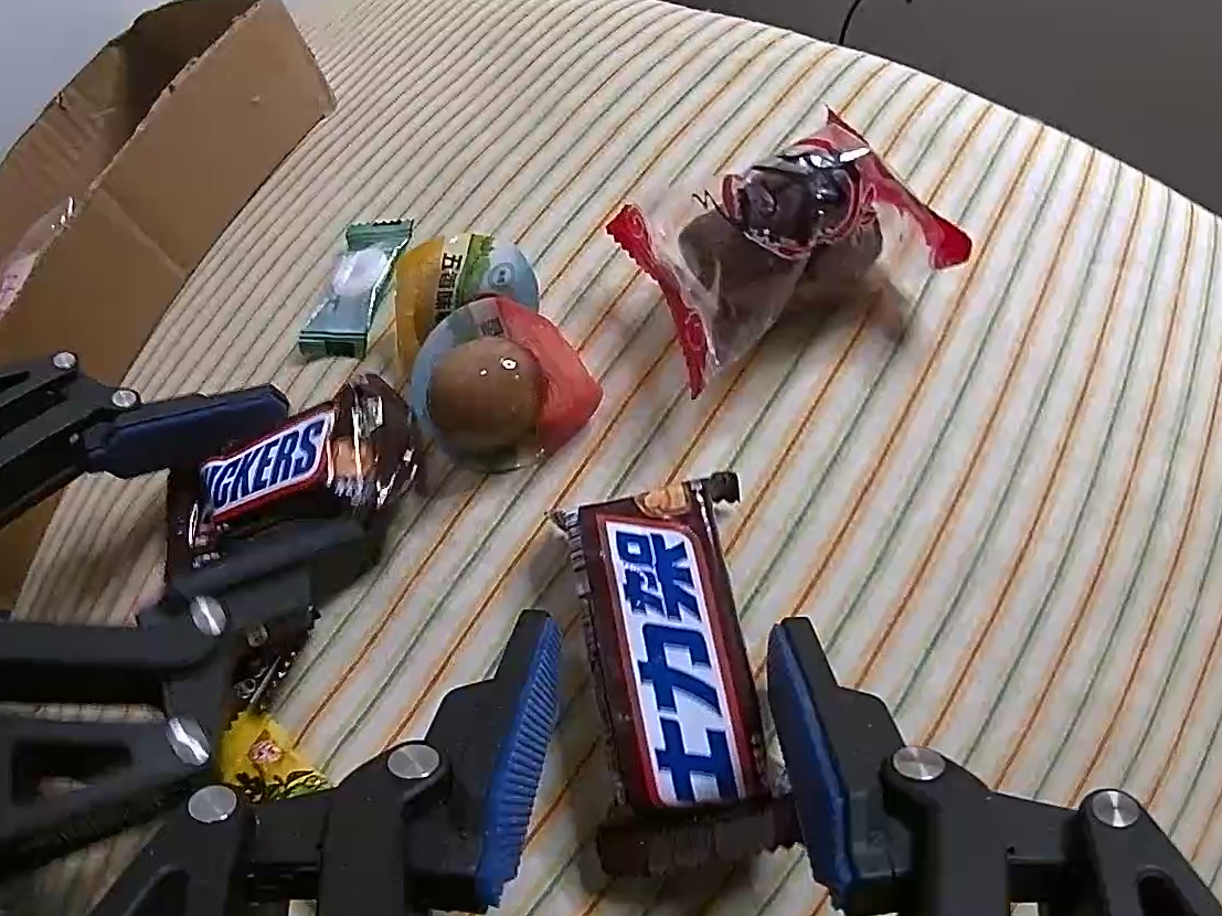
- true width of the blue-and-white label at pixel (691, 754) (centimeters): 1.7
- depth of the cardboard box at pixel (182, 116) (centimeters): 16.9
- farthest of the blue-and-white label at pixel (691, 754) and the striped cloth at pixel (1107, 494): striped cloth
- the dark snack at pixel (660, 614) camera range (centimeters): 11.7
